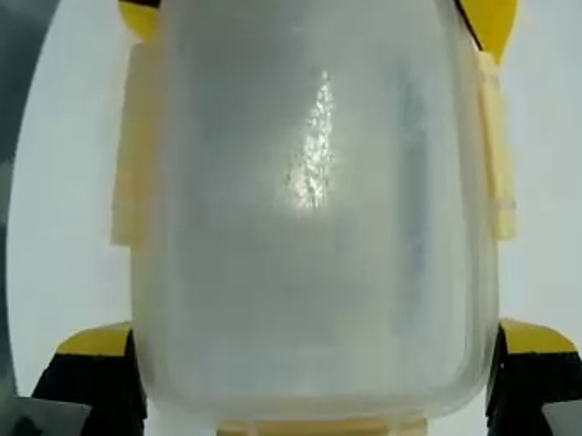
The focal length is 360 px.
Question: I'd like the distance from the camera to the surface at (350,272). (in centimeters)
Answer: 11 cm.

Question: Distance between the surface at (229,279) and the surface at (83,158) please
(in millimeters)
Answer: 115 mm.

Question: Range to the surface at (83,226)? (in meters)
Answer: 0.16 m.

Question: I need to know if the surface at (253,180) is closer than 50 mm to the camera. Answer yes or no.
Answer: No.

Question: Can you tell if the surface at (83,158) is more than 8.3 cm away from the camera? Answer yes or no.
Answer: Yes.

